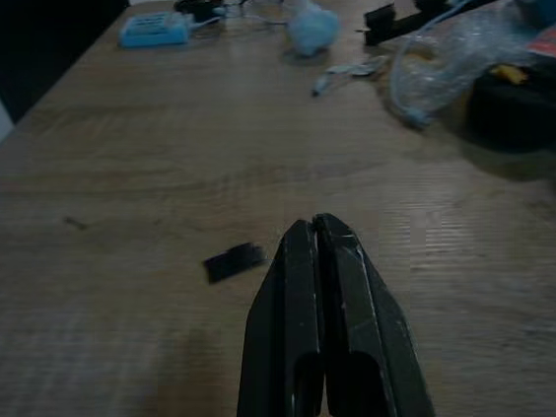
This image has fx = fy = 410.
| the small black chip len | 3.6 centimeters. |
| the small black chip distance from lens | 23.7 centimeters. |
